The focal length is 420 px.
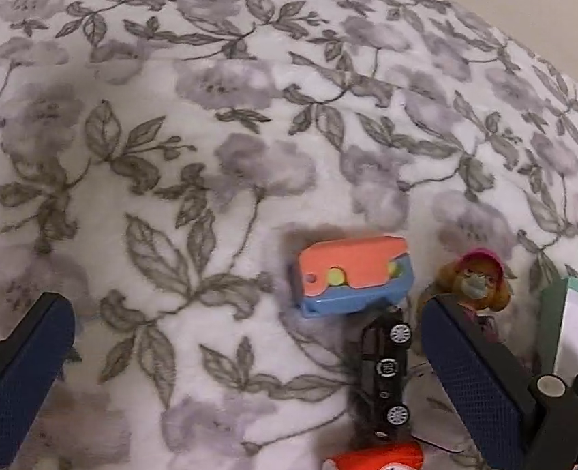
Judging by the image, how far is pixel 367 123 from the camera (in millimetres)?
297

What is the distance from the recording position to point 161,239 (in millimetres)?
232

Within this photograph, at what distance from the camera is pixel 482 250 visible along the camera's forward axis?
0.24 m

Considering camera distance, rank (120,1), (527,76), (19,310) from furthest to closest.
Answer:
(527,76), (120,1), (19,310)

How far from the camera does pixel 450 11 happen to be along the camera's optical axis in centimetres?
39.5

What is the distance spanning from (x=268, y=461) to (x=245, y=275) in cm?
10.5

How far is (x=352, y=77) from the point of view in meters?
0.30

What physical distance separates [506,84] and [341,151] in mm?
222

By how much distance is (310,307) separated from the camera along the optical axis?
0.22 metres

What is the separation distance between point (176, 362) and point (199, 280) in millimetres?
48

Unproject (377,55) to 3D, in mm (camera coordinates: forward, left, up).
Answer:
(332, -80, 151)

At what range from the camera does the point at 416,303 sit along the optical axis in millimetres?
253

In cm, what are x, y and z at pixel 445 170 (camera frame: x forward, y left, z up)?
(29.8, -11.9, 4.5)

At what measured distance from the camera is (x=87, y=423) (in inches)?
7.22

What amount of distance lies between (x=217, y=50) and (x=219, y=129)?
0.08m

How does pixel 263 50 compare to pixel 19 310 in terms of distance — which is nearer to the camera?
pixel 19 310

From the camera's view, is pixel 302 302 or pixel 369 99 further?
pixel 369 99

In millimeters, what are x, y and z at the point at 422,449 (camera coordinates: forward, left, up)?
(218, -81, -129)

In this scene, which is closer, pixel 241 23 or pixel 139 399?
pixel 139 399

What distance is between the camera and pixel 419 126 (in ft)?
0.99

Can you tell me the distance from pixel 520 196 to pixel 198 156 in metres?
0.25

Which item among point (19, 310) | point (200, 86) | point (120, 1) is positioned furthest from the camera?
point (120, 1)

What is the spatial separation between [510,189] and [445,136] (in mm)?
69
